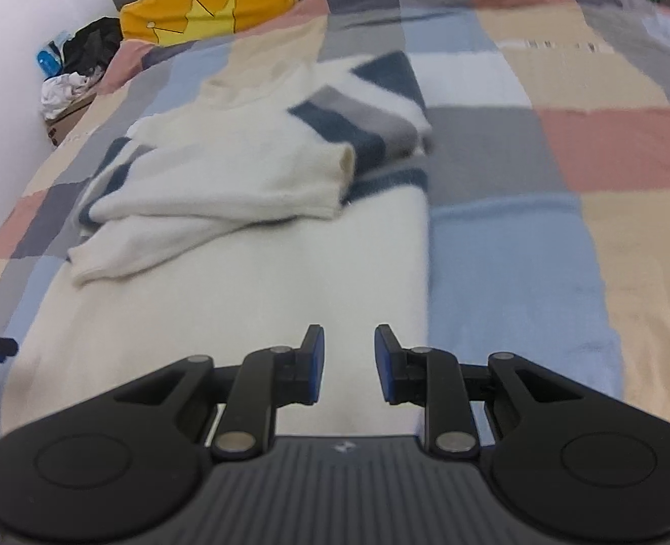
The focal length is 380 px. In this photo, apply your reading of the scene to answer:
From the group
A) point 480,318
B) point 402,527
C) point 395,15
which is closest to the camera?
point 402,527

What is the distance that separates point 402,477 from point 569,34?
774 millimetres

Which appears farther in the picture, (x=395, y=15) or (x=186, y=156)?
(x=395, y=15)

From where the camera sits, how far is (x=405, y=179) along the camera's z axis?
1.048 feet

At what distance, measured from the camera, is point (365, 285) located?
26.3 cm

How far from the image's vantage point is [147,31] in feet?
3.039

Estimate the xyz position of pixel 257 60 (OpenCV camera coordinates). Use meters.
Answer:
(-0.167, -0.441, 0.685)

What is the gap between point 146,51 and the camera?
85.0 cm

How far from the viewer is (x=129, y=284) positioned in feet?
1.133

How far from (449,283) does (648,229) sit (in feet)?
0.662

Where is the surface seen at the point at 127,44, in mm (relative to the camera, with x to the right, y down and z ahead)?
(-652, -682, 868)

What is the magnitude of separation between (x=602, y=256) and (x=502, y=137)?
190 millimetres

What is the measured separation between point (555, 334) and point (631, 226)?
14.4cm

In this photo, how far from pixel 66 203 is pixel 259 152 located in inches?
17.98

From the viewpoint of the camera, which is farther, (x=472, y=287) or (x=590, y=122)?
(x=590, y=122)

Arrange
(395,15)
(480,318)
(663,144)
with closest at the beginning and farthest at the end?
(480,318) < (663,144) < (395,15)

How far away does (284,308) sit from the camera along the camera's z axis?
279mm

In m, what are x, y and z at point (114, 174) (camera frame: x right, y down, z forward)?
(-0.315, -0.132, 0.453)

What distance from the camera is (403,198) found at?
0.305m

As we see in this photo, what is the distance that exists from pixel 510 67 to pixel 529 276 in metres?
0.393

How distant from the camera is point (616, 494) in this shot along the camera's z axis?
37 mm

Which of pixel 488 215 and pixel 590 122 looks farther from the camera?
pixel 590 122

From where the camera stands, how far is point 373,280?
0.862 feet
